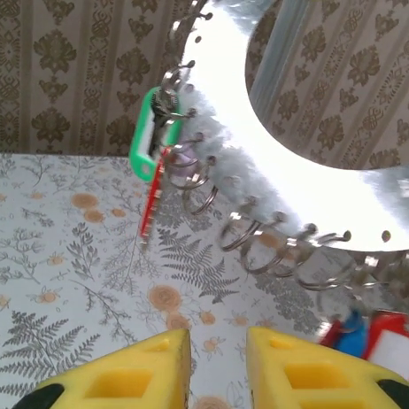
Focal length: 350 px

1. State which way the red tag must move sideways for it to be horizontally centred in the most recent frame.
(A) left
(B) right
(A)
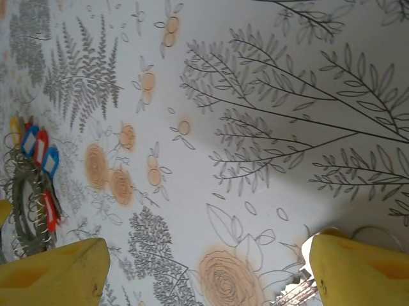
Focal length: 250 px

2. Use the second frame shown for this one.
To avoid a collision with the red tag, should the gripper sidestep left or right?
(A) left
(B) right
(B)
